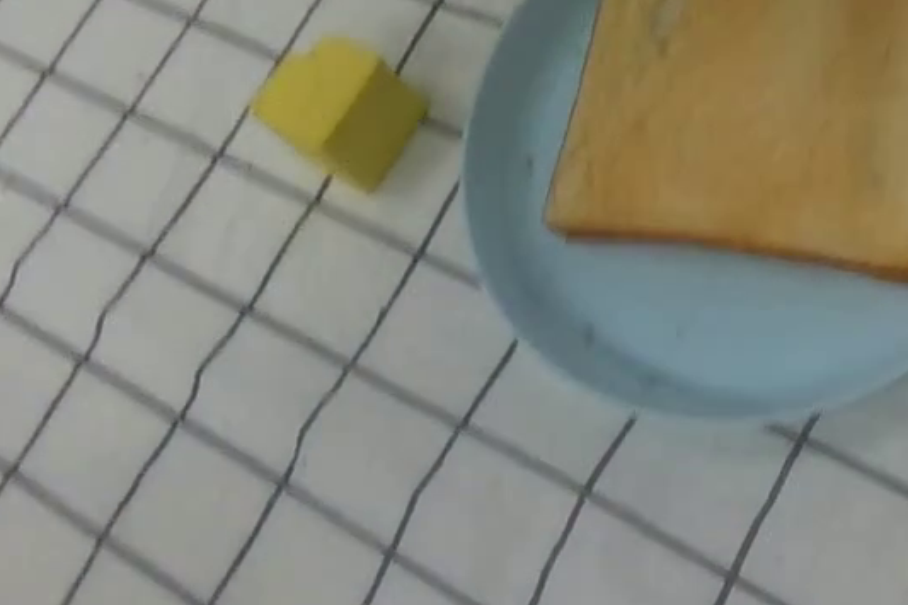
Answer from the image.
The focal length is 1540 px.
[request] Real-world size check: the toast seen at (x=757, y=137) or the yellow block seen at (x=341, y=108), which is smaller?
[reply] yellow block
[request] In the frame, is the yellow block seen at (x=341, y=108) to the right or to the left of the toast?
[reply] left
